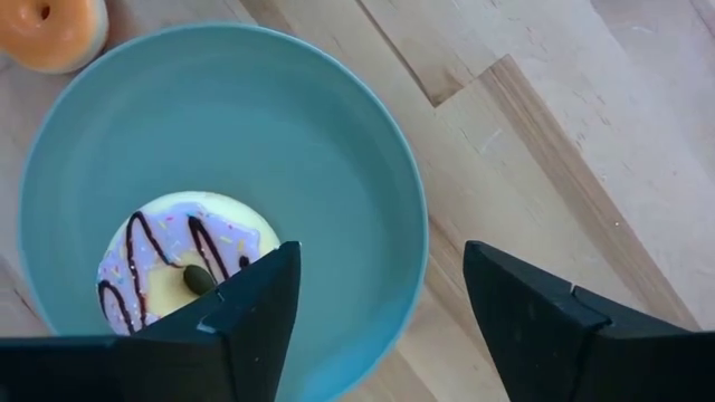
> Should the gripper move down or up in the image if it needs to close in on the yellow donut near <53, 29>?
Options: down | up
up
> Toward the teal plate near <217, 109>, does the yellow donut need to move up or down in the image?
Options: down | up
down
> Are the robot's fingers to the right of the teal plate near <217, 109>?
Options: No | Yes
Yes
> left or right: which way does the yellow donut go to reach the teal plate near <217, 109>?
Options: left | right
right
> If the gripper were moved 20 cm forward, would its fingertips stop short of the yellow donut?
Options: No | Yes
No
